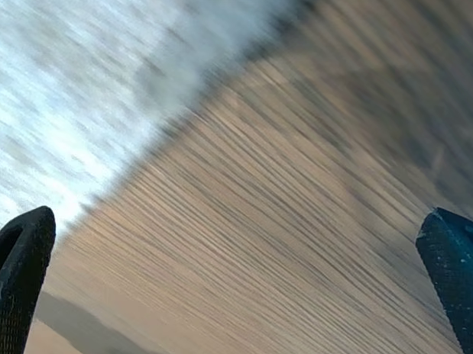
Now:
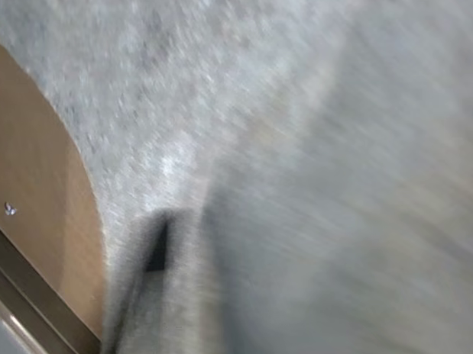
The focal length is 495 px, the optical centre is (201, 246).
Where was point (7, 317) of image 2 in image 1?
out of view
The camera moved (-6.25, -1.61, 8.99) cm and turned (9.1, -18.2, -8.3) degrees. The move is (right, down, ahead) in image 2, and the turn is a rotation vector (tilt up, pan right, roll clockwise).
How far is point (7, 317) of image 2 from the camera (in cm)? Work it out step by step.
Same point in image 1: out of view, so can't triangulate
Estimated depth ≈ 56.2 cm
